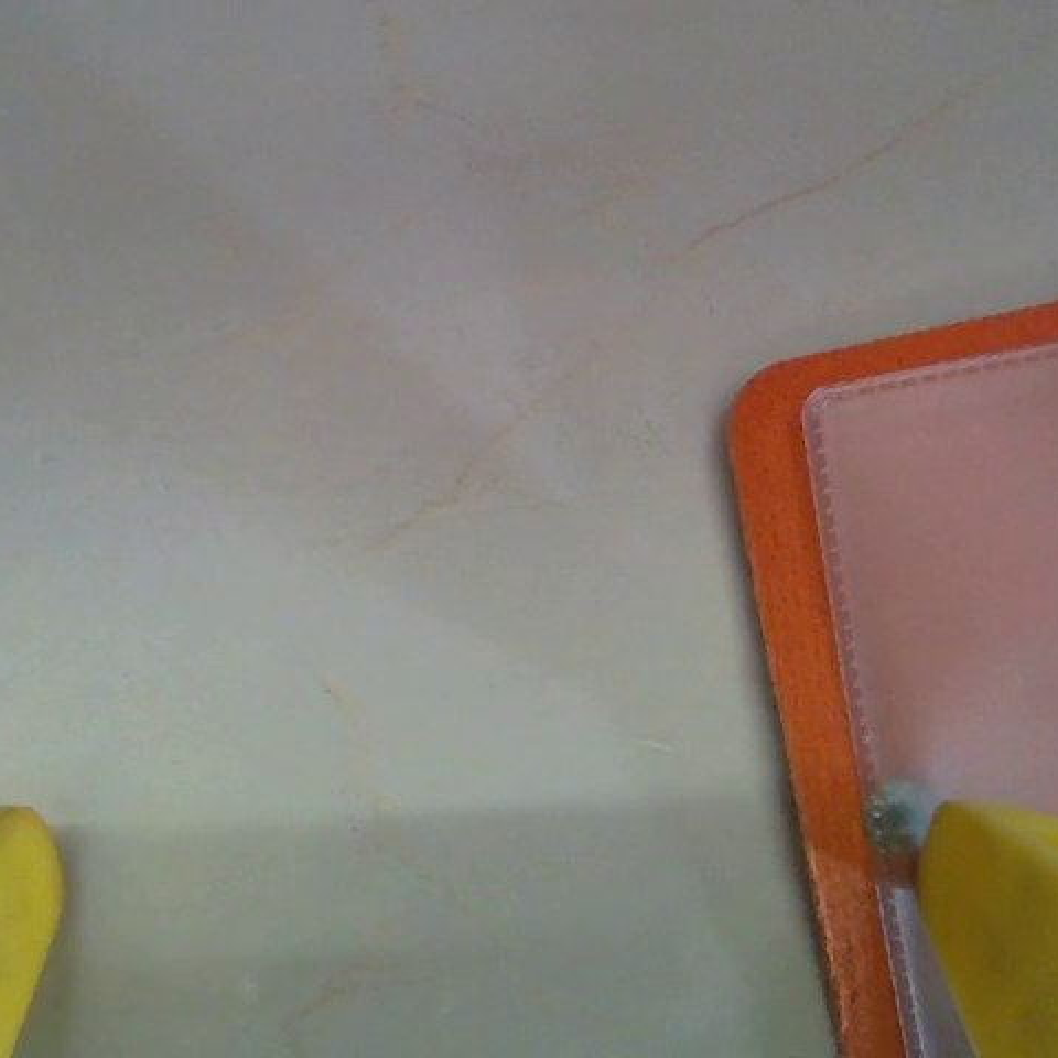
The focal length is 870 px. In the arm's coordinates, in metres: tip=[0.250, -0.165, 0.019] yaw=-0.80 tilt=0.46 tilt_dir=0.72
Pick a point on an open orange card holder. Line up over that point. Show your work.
Open orange card holder: at (1001, 640)
Spot straight below the gripper: (486, 836)
Gap right in the picture ≈ 0.058 m
Gap up in the picture ≈ 0.021 m
Picture right, in the arm's axes = (cos(yaw), sin(yaw)) = (cos(-0.80), sin(-0.80)) = (0.697, -0.717)
Picture up, in the arm's axes = (-sin(yaw), cos(yaw)) = (0.717, 0.697)
Move = gap right × picture right + gap up × picture up = 0.058 × (0.697, -0.717) + 0.021 × (0.717, 0.697) = (0.055, -0.027) m
Target = tip + move = (0.250, -0.165) + (0.055, -0.027) = (0.305, -0.192) m
Length of the move = √(0.055² + (-0.027)²) = 0.061 m
Lined up to begin with (within 0.02 m)? 0.061 ≥ 0.02, so no
